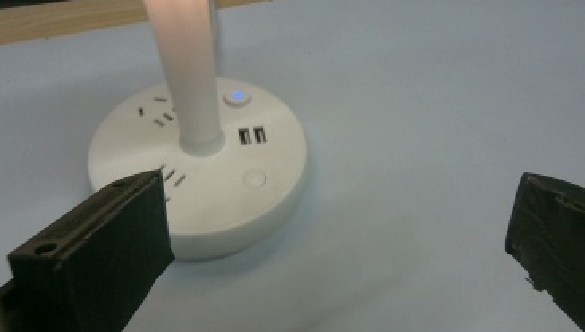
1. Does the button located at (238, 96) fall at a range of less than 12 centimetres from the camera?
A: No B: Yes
A
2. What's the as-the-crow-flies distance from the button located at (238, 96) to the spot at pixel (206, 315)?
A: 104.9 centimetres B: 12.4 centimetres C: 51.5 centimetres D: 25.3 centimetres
B
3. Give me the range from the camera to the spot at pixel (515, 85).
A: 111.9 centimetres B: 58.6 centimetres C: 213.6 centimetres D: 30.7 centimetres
D
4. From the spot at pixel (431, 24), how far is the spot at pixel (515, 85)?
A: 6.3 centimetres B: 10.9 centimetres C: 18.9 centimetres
B
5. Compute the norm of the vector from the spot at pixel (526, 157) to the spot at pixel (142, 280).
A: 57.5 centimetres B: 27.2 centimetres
B
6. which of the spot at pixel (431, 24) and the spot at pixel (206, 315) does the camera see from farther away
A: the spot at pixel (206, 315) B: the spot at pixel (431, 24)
B
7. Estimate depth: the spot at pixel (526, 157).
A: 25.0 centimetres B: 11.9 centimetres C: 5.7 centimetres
A
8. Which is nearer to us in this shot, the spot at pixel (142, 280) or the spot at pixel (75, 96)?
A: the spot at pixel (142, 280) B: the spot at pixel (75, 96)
A
